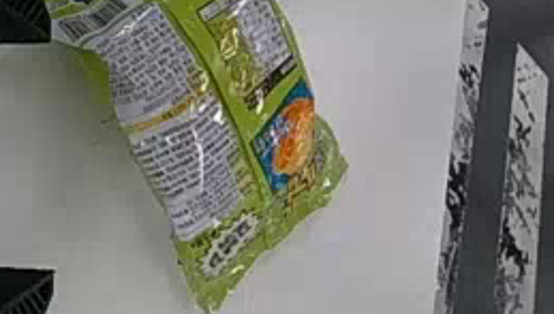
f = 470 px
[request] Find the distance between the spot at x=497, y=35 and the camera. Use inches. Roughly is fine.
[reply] 98
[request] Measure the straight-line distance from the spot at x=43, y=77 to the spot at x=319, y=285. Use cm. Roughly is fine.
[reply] 27
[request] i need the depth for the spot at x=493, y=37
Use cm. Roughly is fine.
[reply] 246
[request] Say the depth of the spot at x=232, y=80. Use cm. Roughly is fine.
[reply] 27
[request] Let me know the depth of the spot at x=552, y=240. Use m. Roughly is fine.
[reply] 2.67
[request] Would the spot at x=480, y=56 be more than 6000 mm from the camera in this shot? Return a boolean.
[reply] False
